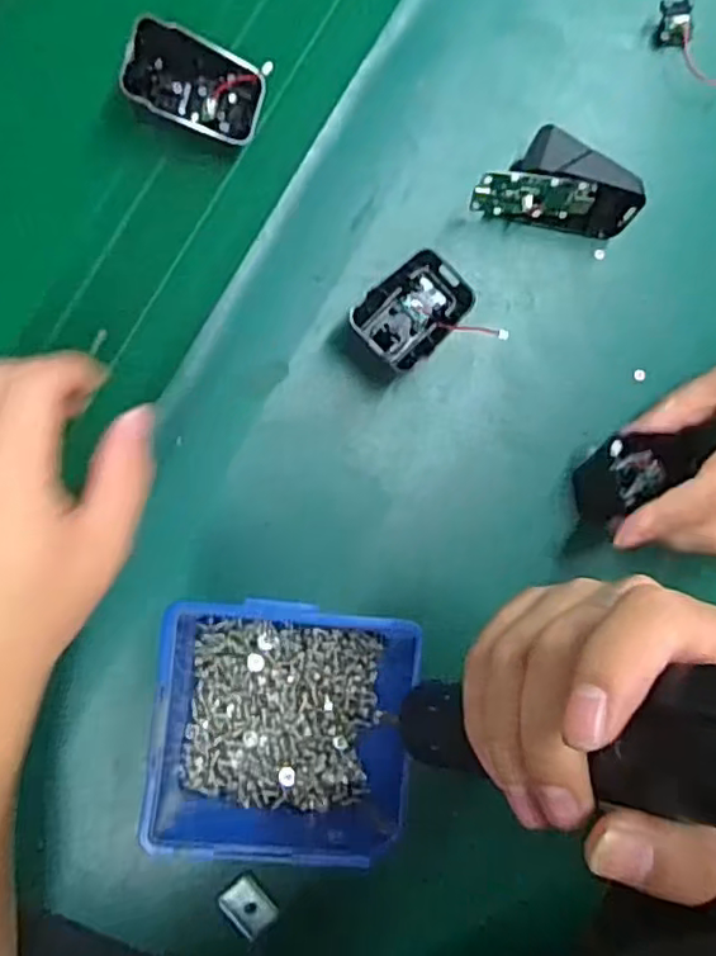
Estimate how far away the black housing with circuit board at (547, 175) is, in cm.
40.7
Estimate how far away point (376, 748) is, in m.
0.34
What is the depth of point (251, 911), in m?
0.38
